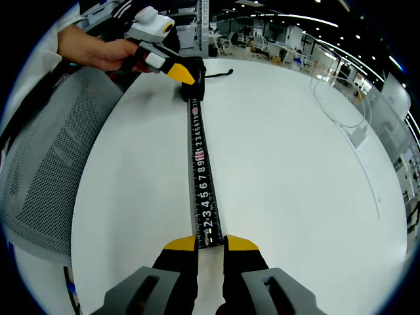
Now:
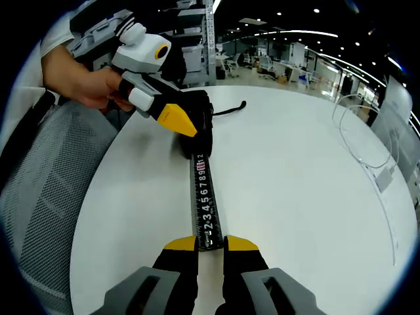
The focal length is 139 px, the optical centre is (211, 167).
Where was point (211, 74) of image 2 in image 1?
[204, 51]
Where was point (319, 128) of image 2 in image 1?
[296, 93]
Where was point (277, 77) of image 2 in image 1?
[271, 57]
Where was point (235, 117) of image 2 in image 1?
[224, 80]
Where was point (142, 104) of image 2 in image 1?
[156, 63]
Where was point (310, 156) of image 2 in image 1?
[283, 107]
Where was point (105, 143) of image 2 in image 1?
[112, 102]
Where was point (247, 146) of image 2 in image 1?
[231, 96]
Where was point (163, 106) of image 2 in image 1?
[172, 65]
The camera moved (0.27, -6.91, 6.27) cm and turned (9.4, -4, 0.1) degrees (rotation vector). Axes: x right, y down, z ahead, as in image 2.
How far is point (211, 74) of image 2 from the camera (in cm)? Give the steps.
Same point in image 1: (204, 51)
Lens distortion: too large to triangulate
Estimated depth: about 80.0 cm
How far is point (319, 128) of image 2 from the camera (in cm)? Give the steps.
Same point in image 1: (296, 93)
Lens distortion: too large to triangulate
Estimated depth: about 26.4 cm
